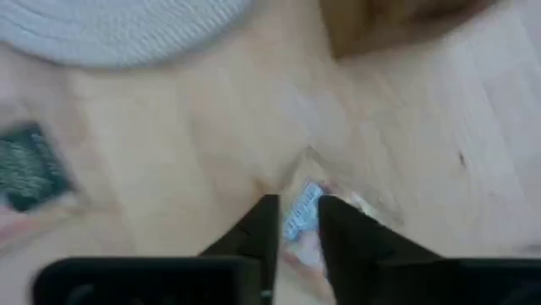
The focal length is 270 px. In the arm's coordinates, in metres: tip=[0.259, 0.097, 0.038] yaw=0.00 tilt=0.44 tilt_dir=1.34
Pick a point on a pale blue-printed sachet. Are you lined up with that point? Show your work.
Pale blue-printed sachet: at (302, 207)
Where the gripper would land: (280, 191)
Gap right in the image ≈ 0.013 m
Gap up in the image ≈ -0.009 m
Image right, in the arm's axes = (cos(yaw), sin(yaw)) = (cos(0.00), sin(0.00)) = (1.000, 0.000)
Image up, in the arm's axes = (-sin(yaw), cos(yaw)) = (0.000, 1.000)
Move = gap right × image right + gap up × image up = 0.013 × (1.000, 0.000) + (-0.009) × (0.000, 1.000) = (0.013, -0.009) m
Target = tip + move = (0.259, 0.097) + (0.013, -0.009) = (0.272, 0.088) m
Length of the move = √(0.013² + (-0.009)²) = 0.016 m
Lined up (within 0.02 m)? 0.016 < 0.02, so yes
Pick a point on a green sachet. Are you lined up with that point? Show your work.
Green sachet: at (30, 165)
Where the gripper would land: (280, 191)
Gap right in the image ≈ -0.132 m
Gap up in the image ≈ 0.014 m
Image right, in the arm's axes = (cos(yaw), sin(yaw)) = (cos(0.00), sin(0.00)) = (1.000, 0.000)
Image up, in the arm's axes = (-sin(yaw), cos(yaw)) = (0.000, 1.000)
Move = gap right × image right + gap up × image up = -0.132 × (1.000, 0.000) + 0.014 × (0.000, 1.000) = (-0.132, 0.014) m
Target = tip + move = (0.259, 0.097) + (-0.132, 0.014) = (0.127, 0.111) m
Length of the move = √((-0.132)² + 0.014²) = 0.133 m
Lined up (within 0.02 m)? 0.133 ≥ 0.02, so no
